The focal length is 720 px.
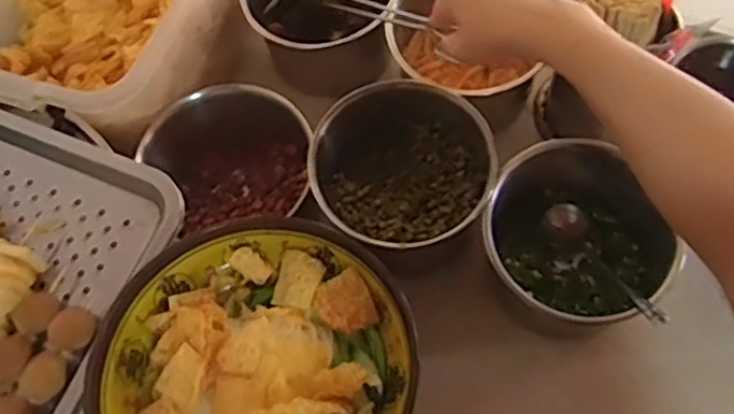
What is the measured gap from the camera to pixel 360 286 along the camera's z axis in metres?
0.51

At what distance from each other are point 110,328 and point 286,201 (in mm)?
310

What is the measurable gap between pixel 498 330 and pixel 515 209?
0.13 meters

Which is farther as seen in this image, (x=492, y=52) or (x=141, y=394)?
(x=492, y=52)

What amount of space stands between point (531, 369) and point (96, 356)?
43.0cm

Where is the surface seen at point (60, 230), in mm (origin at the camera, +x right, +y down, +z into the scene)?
(-259, 20, 611)

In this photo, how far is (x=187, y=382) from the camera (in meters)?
0.46

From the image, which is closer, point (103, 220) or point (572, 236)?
point (103, 220)

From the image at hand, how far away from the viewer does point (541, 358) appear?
2.392ft

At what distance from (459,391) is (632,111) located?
0.36 m

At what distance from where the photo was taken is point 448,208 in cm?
72.6

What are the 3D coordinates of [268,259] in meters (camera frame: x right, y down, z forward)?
(-0.073, 0.039, 0.535)

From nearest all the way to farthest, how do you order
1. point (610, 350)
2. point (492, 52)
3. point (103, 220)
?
point (492, 52), point (103, 220), point (610, 350)

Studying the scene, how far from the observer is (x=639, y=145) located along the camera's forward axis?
0.48 metres

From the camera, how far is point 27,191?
2.059 ft

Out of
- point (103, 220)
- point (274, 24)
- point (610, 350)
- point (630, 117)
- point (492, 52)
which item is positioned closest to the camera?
point (630, 117)

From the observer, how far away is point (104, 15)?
2.618 feet

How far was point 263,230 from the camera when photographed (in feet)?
1.74

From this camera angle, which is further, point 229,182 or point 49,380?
point 229,182

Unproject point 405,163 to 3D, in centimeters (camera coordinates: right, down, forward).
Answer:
(4.2, -4.7, 77.3)

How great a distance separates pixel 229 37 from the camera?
846 mm

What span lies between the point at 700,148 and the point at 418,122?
1.106ft

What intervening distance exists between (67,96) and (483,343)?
1.532 feet
